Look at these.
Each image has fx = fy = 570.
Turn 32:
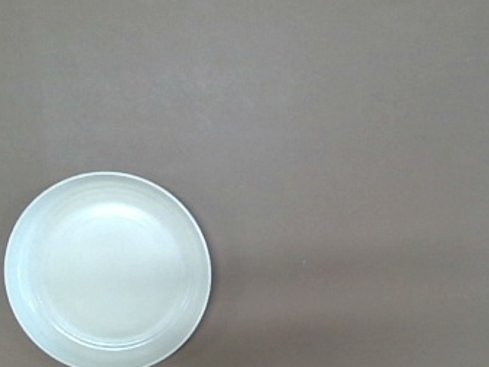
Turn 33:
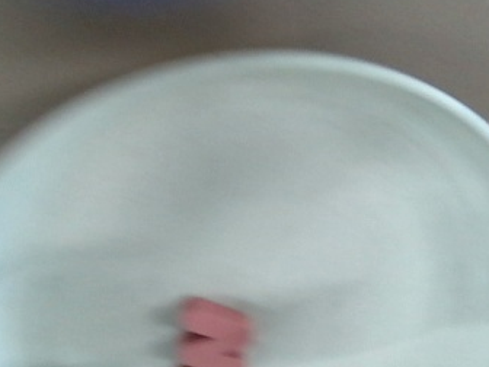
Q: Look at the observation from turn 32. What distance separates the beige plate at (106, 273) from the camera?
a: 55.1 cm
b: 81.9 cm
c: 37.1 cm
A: a
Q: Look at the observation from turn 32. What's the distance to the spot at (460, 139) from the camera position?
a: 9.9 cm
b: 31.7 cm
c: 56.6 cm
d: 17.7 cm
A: c
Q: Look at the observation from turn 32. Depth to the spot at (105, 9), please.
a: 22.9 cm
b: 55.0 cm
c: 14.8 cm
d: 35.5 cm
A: b
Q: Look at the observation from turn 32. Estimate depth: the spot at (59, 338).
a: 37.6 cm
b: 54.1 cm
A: b
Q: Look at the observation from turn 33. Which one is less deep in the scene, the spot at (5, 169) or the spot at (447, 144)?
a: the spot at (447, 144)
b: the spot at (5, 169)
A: b
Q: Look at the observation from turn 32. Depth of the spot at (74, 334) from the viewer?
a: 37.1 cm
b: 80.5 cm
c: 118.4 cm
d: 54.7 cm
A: d
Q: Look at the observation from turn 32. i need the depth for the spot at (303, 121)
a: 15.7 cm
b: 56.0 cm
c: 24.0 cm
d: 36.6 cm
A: b
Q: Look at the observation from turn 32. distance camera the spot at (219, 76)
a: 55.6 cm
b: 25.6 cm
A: a
